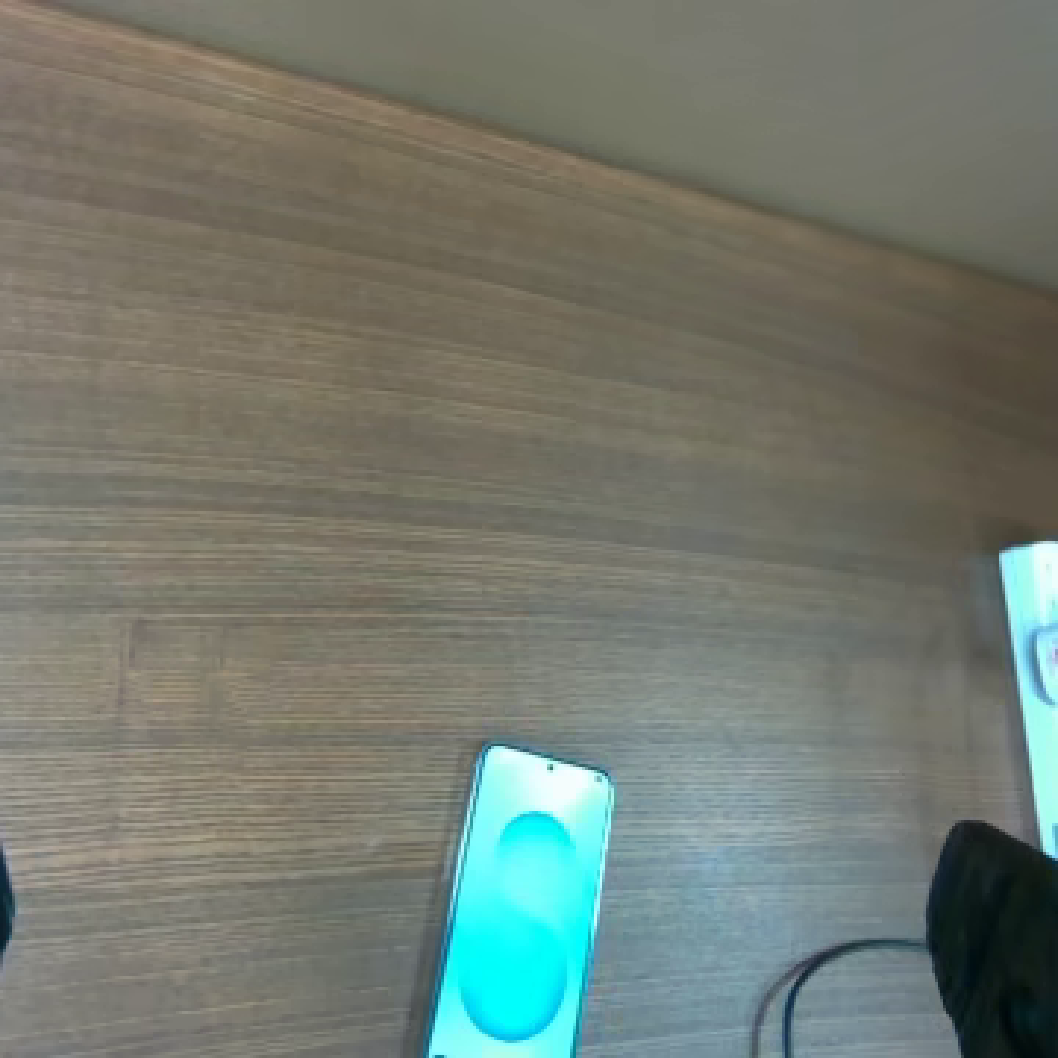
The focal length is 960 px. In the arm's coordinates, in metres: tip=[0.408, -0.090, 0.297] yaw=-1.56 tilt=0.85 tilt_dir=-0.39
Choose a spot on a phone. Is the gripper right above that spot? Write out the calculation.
Phone: at (530, 862)
Where the gripper would land: (147, 837)
Error right in the image ≈ 0.161 m
Error up in the image ≈ -0.008 m
Image right, in the arm's axes = (cos(yaw), sin(yaw)) = (cos(-1.56), sin(-1.56)) = (0.011, -1.000)
Image up, in the arm's axes = (-sin(yaw), cos(yaw)) = (1.000, 0.011)
Move = error right · image right + error up · image up = 0.161 · (0.011, -1.000) + (-0.008) · (1.000, 0.011) = (-0.006, -0.161) m
New position = tip + move = (0.408, -0.090) + (-0.006, -0.161) = (0.402, -0.251) m
Distance to move = √((-0.006)² + (-0.161)²) = 0.161 m
Lined up (within 0.02 m)? 0.161 ≥ 0.02, so no
